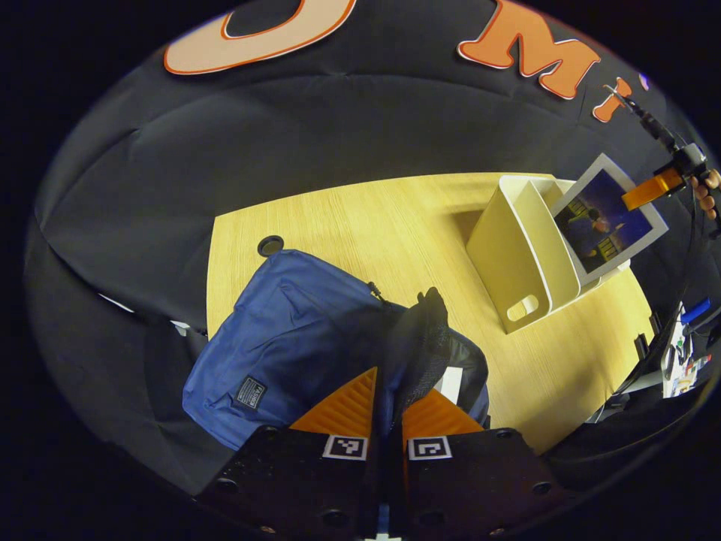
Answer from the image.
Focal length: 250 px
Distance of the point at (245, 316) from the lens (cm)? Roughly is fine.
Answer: roughly 28 cm
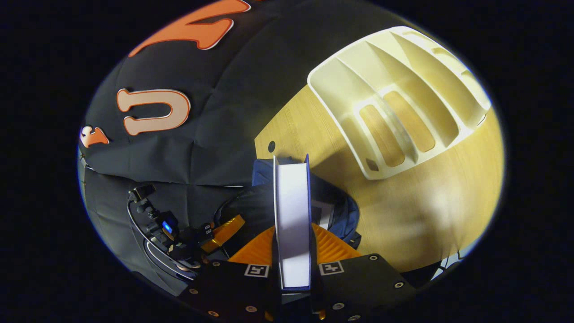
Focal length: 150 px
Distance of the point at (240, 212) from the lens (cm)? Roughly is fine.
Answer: roughly 28 cm
